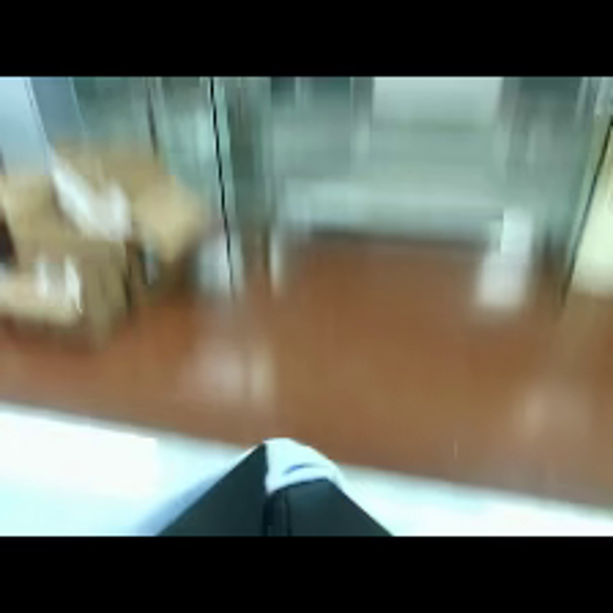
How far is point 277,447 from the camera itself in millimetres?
189

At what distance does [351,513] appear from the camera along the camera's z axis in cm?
14.2
